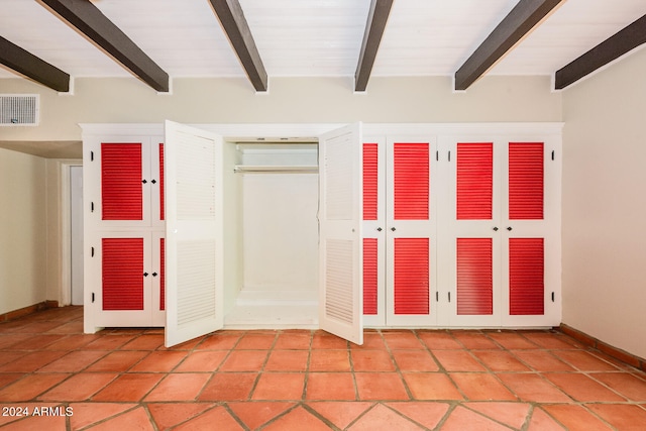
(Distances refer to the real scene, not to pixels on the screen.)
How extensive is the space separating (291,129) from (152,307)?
2.47 m

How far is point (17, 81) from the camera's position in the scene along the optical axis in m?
3.25

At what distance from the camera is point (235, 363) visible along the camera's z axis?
2500 millimetres

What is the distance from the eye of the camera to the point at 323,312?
3.18 metres

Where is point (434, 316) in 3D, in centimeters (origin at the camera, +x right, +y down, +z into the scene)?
(122, 110, 323)

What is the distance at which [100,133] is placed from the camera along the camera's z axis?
320 cm

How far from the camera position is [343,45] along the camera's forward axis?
8.95 feet

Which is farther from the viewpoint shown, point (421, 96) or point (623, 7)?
point (421, 96)

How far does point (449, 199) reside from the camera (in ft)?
10.6

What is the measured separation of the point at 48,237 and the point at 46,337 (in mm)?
1670

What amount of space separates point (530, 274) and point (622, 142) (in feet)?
4.82

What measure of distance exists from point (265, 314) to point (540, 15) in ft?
12.0

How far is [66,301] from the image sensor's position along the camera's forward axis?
164 inches

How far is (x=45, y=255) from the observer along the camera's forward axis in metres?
4.07

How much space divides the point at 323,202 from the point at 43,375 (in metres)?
2.75

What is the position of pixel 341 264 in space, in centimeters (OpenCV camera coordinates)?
(19, 51, 303)

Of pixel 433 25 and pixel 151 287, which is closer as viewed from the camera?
pixel 433 25

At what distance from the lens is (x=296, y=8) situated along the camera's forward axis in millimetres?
2219

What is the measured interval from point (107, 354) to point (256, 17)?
3173 millimetres

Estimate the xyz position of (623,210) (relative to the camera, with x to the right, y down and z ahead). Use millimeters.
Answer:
(2621, -44, 2584)

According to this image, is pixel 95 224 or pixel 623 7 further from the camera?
pixel 95 224
